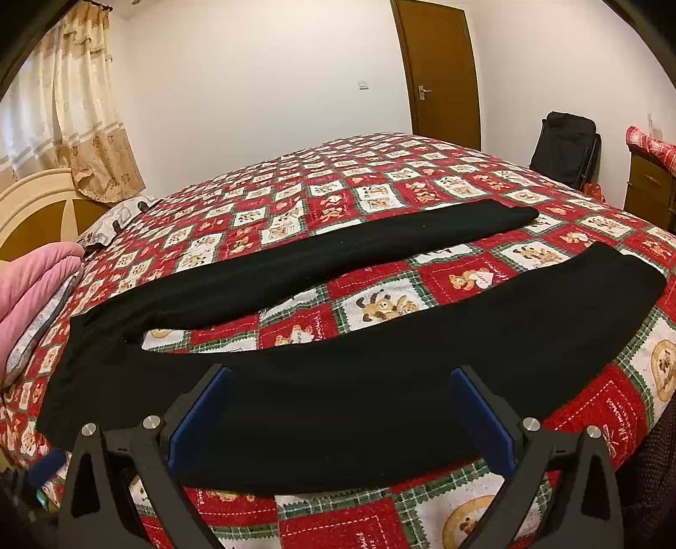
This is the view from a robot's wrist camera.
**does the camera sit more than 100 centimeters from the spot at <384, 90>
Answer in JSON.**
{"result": true}

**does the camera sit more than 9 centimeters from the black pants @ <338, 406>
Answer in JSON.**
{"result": true}

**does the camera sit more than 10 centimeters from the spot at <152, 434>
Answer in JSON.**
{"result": false}

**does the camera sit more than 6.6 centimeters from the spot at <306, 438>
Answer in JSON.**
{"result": true}

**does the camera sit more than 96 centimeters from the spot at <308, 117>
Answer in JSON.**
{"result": true}

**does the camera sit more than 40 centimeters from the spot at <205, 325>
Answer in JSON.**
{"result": false}

